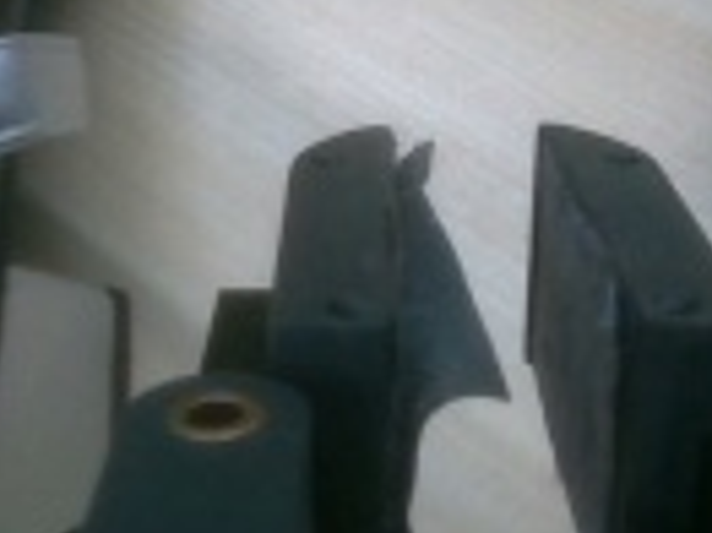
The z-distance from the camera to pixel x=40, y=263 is 17.2 centimeters.
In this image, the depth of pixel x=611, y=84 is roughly 16.4 centimeters.
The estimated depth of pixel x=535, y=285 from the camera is 11.1 centimeters.
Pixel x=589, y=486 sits 8.5 centimeters from the camera.
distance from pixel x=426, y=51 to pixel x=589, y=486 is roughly 9.8 centimeters
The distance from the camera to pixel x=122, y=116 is 17.7 centimeters.
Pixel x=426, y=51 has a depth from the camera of 17.1 centimeters.
